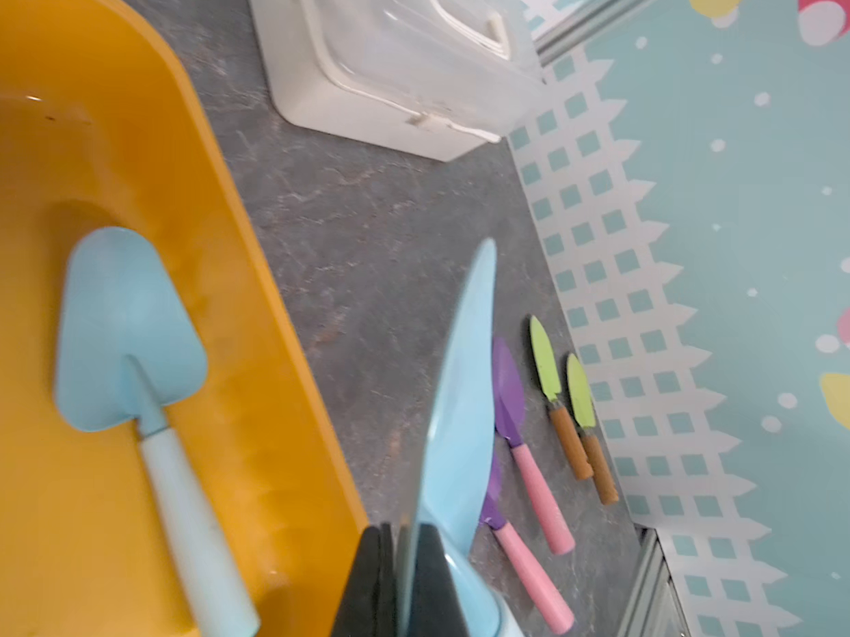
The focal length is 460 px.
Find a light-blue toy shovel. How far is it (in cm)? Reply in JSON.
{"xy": [130, 359], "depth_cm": 23.9}
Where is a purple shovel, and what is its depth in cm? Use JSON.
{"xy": [546, 595], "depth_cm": 42.1}
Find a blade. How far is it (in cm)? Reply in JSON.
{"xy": [546, 362], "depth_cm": 59.6}
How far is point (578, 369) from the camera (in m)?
0.667
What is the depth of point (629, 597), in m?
0.612
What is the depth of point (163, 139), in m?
0.239
